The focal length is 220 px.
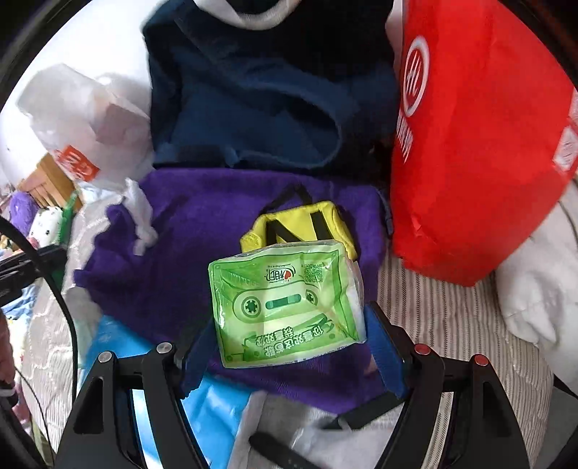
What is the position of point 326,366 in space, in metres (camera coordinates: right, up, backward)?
(0.024, -0.087, -0.141)

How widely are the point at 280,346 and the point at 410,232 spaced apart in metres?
0.139

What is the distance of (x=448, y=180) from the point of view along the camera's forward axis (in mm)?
116

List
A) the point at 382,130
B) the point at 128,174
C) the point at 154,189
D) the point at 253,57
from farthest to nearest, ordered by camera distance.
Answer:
the point at 128,174
the point at 154,189
the point at 382,130
the point at 253,57

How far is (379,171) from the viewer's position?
23.4cm

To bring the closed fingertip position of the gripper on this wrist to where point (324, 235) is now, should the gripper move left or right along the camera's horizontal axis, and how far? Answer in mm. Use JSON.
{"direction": "right", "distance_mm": 28}

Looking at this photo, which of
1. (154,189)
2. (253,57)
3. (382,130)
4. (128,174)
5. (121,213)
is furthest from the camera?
(128,174)

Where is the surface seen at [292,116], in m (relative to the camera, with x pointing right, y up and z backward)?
(-0.001, 0.162, -0.246)

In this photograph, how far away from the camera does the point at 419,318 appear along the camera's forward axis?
0.585ft

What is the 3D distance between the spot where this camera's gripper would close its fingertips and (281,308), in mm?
30

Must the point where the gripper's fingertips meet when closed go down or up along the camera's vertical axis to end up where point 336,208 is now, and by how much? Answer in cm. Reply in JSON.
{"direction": "up", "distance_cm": 7.2}

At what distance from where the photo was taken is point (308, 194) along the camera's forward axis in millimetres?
216

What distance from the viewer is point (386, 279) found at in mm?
204

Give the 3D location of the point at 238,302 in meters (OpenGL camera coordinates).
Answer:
(-0.026, -0.027, -0.099)

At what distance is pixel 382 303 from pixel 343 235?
74 millimetres

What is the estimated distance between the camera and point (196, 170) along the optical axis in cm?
26.4

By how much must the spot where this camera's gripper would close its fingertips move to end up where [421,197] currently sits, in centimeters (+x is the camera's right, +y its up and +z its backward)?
(9.5, 7.3, -1.5)

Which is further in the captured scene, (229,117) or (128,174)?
(128,174)

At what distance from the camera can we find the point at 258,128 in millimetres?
274

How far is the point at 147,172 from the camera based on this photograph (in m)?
0.341

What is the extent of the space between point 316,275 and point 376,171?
18.1 cm

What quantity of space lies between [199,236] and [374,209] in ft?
0.640

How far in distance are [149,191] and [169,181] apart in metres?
0.039

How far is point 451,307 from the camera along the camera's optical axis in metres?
0.179

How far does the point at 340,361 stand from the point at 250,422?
0.253ft

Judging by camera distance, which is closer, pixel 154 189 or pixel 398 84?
pixel 398 84

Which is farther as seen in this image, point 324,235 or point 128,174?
point 128,174
